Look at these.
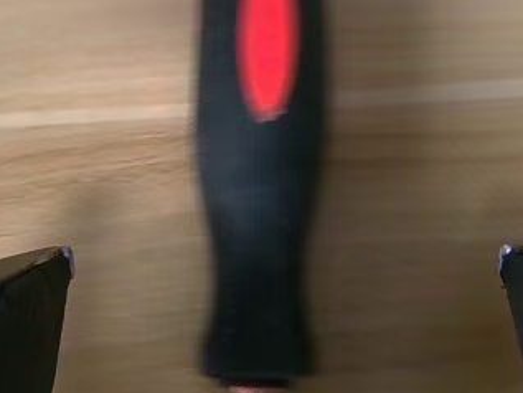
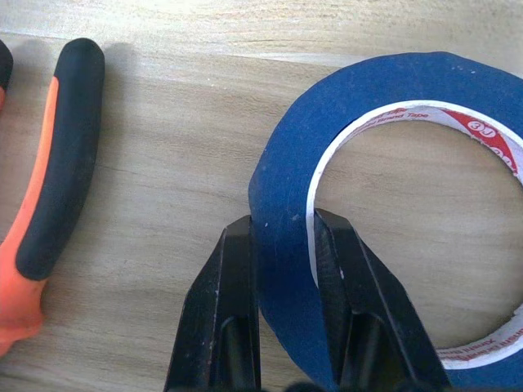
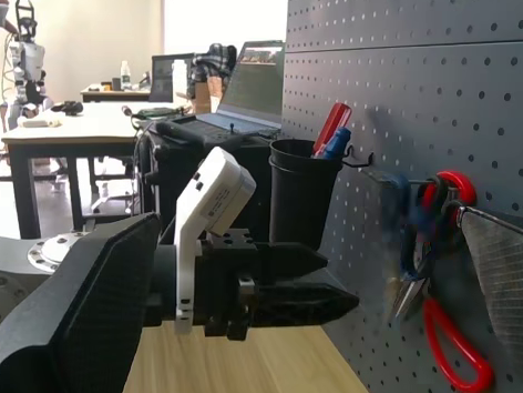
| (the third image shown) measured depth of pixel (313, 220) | 477 mm |
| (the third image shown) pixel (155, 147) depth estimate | 827 mm |
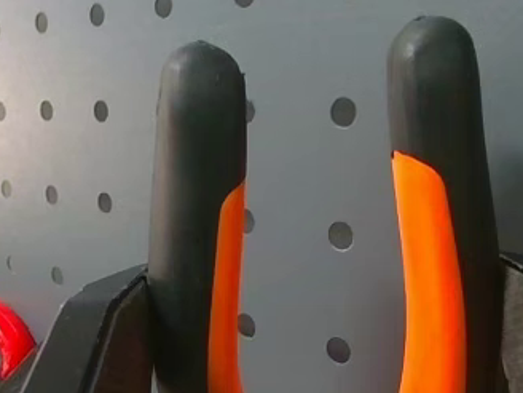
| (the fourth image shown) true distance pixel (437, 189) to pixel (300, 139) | 46 mm |
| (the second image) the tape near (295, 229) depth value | 96 mm |
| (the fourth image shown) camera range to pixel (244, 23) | 133 mm |
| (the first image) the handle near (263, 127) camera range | 110 mm |
